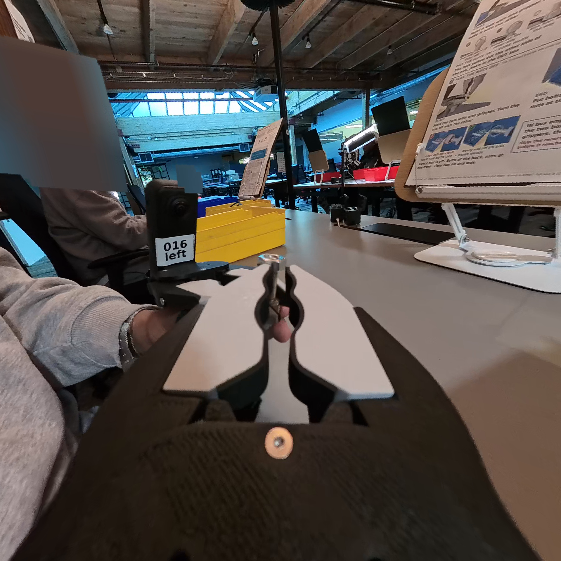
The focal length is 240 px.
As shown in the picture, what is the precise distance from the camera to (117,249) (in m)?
1.015

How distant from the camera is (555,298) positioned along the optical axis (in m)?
0.320

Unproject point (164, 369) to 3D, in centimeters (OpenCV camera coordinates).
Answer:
(-3.4, 2.6, 7.0)

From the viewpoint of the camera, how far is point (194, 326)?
0.280 ft

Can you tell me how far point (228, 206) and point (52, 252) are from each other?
73.7cm

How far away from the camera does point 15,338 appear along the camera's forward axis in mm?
246

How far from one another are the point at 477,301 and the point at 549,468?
226 millimetres

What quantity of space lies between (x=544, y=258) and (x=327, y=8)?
6.089m

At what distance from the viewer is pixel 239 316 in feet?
0.296

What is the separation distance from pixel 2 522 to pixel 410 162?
2.168 ft

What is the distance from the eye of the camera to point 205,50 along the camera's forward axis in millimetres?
4898

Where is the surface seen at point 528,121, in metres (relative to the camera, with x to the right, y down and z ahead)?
(0.333, -0.213, 0.316)

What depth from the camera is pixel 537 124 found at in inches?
12.14

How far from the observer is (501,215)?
81.17 inches

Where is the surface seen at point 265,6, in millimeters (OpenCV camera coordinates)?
(-95, -1728, 1485)

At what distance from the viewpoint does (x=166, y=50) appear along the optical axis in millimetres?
4668

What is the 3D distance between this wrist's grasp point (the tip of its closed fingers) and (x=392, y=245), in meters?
0.535

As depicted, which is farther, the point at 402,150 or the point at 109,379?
the point at 402,150

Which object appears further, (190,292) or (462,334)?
(462,334)

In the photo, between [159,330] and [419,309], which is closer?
[159,330]

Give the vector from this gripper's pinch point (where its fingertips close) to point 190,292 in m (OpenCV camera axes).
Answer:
(-0.066, 0.016, 0.027)

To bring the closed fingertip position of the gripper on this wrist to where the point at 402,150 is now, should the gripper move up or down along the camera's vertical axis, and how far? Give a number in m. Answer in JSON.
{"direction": "up", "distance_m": 1.047}

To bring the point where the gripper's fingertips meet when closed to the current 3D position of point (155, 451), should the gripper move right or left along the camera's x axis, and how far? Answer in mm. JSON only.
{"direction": "left", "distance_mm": 25}

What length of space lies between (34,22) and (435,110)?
588.7cm

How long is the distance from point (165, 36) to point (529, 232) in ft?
20.601

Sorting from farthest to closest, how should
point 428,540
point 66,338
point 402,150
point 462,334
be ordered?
point 402,150 → point 462,334 → point 66,338 → point 428,540

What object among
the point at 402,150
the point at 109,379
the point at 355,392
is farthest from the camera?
the point at 402,150
